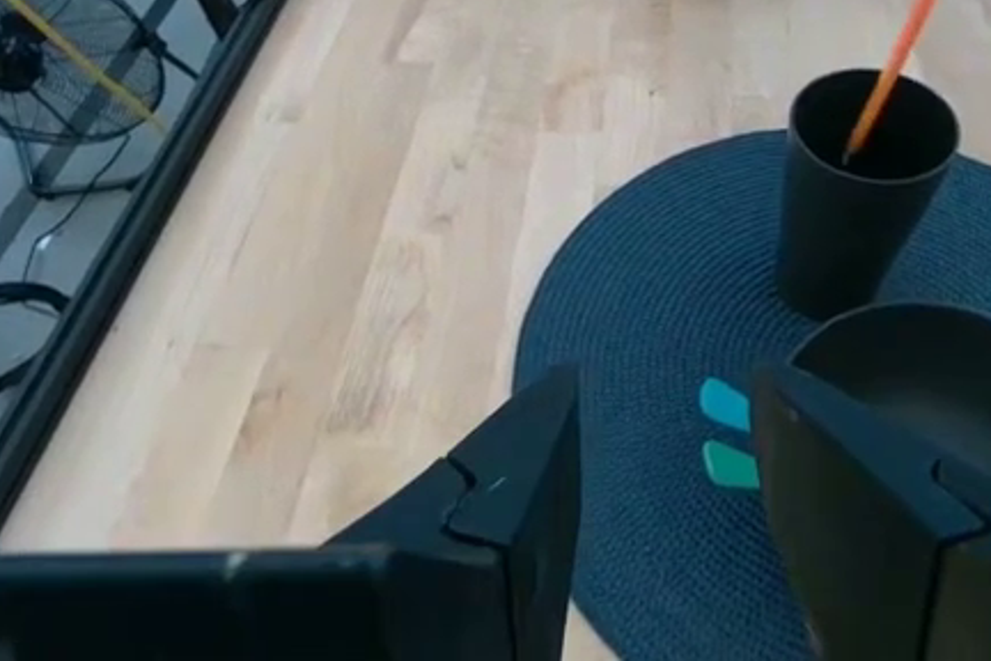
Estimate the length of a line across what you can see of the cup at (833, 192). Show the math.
Actual span ≈ 6.7 cm
Endpoints: (782, 188), (928, 202)
Apparent span = √((928 - 782)² + (202 - 188)²) = 147 px
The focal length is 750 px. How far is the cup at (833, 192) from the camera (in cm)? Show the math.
Depth = focal length × actual span / apparent span = 750 × 6.7 / 147 = 34.2 cm
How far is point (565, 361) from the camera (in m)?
0.43
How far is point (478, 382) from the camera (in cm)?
43.2
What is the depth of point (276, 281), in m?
0.49
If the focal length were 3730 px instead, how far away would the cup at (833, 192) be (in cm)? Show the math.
Depth = focal length × actual span / apparent span = 3730 × 6.7 / 147 = 170.0 cm
